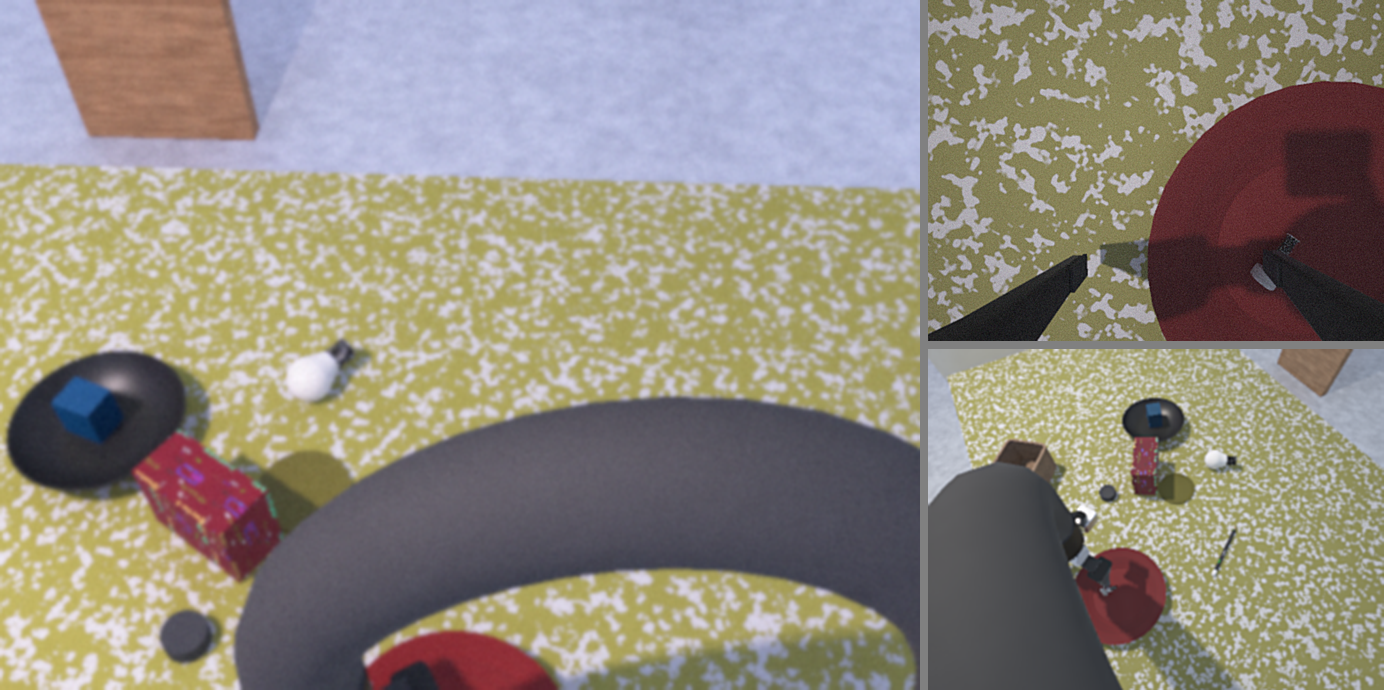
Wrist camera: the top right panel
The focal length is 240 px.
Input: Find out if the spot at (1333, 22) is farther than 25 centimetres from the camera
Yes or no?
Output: No
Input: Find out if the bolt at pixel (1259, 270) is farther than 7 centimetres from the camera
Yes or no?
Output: Yes
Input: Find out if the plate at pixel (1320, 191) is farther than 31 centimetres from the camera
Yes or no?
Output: No
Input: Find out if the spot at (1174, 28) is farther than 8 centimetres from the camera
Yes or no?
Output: Yes
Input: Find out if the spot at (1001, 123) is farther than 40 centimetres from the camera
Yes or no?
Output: No
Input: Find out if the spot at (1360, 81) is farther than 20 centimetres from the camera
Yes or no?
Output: No
